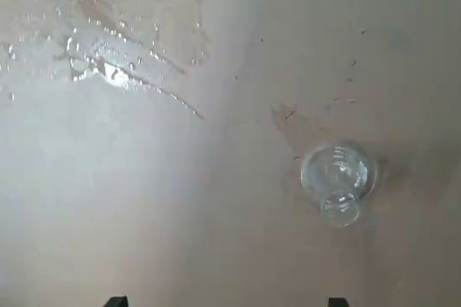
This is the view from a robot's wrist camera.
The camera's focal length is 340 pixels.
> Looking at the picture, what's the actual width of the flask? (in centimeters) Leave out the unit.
9.1
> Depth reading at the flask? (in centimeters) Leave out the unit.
44.9
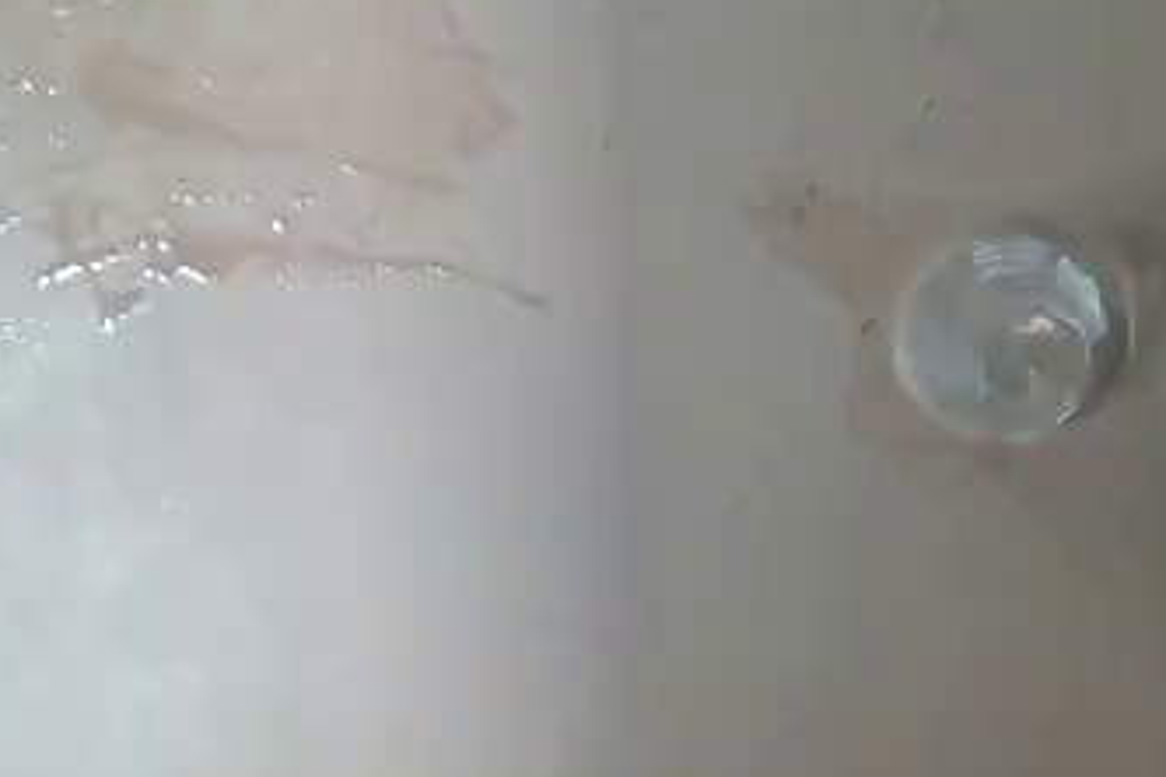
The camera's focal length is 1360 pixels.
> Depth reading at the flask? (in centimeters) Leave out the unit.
55.5
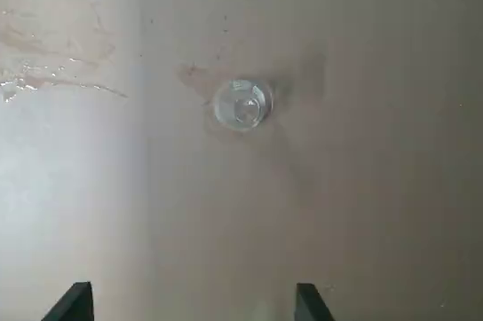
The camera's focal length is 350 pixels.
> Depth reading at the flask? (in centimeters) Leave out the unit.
57.2
